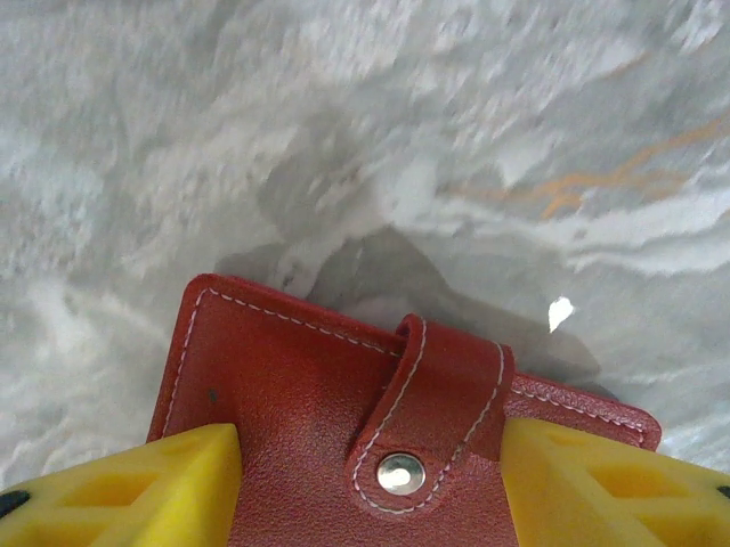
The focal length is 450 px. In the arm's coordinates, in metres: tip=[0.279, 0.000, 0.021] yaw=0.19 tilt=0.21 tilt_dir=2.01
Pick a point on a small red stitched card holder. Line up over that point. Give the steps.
Small red stitched card holder: at (327, 393)
Spot straight below the gripper: (371, 442)
Gap right in the picture ≈ -0.008 m
Gap up in the picture ≈ 0.013 m
Picture right, in the arm's axes = (cos(yaw), sin(yaw)) = (cos(0.19), sin(0.19)) = (0.982, 0.189)
Picture up, in the arm's axes = (-sin(yaw), cos(yaw)) = (-0.189, 0.982)
Move = gap right × picture right + gap up × picture up = -0.008 × (0.982, 0.189) + 0.013 × (-0.189, 0.982) = (-0.010, 0.011) m
Target = tip + move = (0.279, 0.000) + (-0.010, 0.011) = (0.269, 0.011) m
Length of the move = √((-0.010)² + 0.011²) = 0.015 m
Lined up before the move (within 0.02 m)? 0.015 < 0.02, so yes
